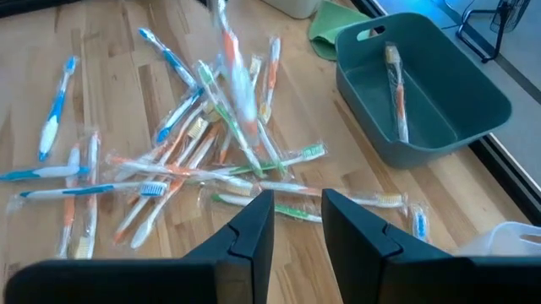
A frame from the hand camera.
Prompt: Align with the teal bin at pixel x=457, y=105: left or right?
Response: right

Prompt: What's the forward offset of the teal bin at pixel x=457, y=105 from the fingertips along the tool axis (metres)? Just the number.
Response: 0.265

